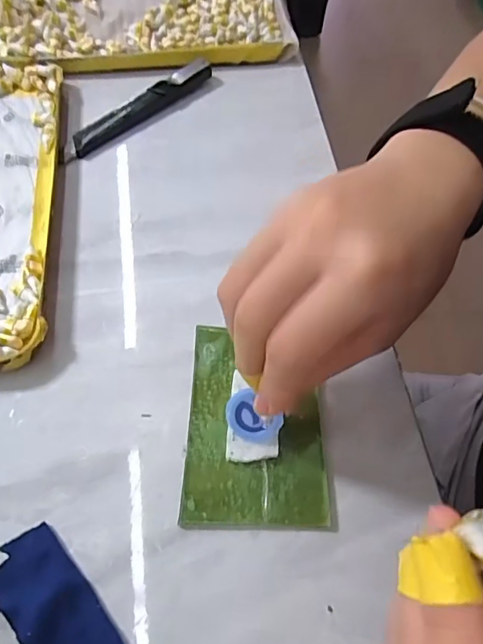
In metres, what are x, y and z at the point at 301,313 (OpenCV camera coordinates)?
(0.021, -0.001, 0.165)

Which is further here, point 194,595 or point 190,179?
point 190,179

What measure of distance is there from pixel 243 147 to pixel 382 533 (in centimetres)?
26.4

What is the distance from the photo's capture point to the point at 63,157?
32.1cm

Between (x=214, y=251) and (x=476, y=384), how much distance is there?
299 millimetres

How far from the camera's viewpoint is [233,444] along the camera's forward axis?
21.5 cm

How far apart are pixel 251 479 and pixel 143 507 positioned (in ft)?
0.170

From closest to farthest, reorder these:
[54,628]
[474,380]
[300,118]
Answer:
1. [54,628]
2. [300,118]
3. [474,380]

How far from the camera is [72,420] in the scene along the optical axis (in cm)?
22.4

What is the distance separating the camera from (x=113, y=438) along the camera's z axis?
220 mm

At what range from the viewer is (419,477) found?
218 mm

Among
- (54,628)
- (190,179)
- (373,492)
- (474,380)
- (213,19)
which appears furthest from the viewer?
(474,380)

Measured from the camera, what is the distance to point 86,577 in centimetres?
18.2

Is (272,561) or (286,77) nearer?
(272,561)

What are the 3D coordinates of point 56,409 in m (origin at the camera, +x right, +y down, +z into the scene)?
(-0.095, 0.047, 0.227)

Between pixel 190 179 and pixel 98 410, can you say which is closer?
pixel 98 410

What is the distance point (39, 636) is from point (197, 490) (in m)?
0.087

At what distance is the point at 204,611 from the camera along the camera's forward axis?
0.591 feet

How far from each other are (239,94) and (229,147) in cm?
5.9

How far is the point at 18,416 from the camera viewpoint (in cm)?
22.3

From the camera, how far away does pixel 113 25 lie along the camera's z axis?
399 millimetres

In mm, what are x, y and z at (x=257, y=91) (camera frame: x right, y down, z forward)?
(11, -164, 378)

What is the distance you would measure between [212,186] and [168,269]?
73mm
